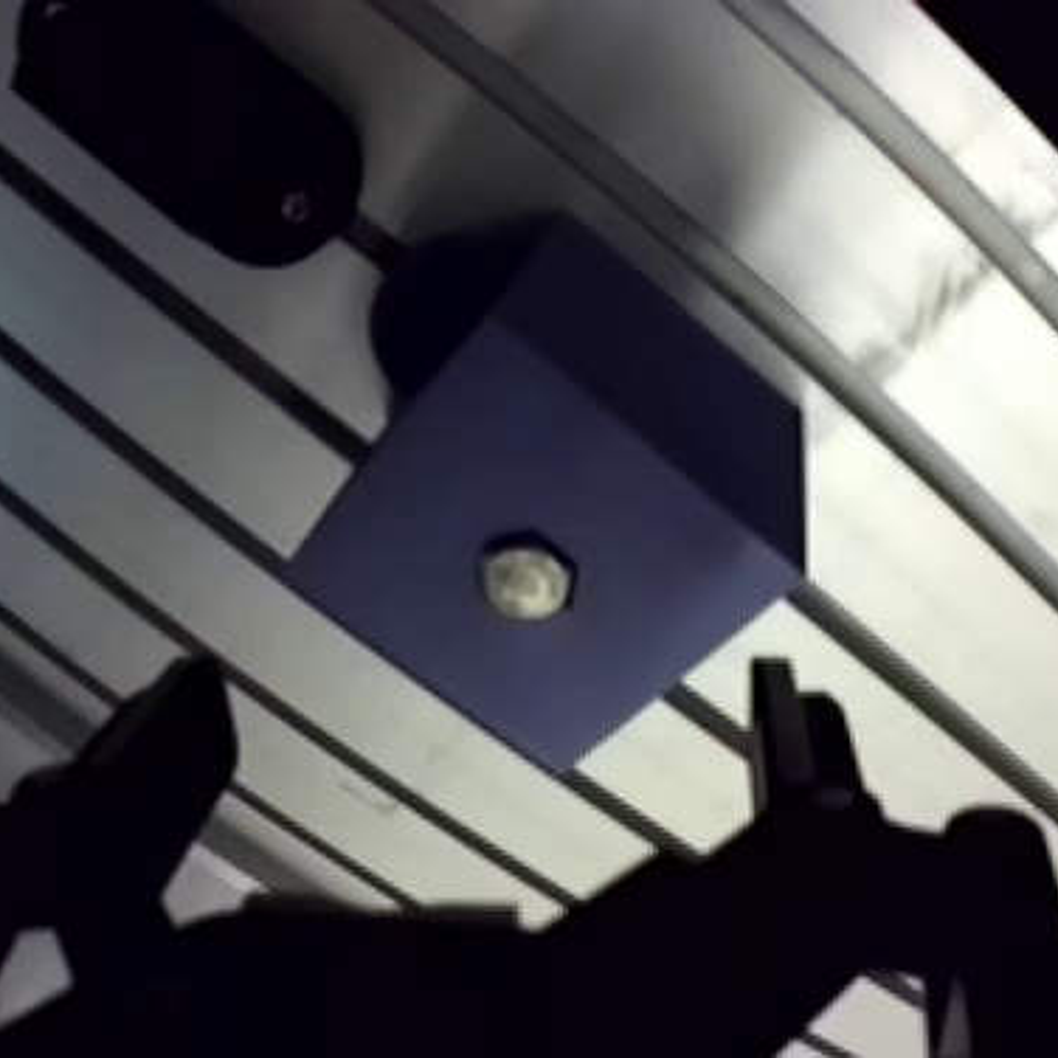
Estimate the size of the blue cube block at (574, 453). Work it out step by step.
Actual size ≈ 9.7 cm
Edge pixels: (405, 667), (685, 315)
Size in the image = √((685 - 405)² + (667 - 315)²) = 450 px
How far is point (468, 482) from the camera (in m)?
0.194
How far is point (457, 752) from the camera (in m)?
0.330
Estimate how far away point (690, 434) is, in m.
0.202
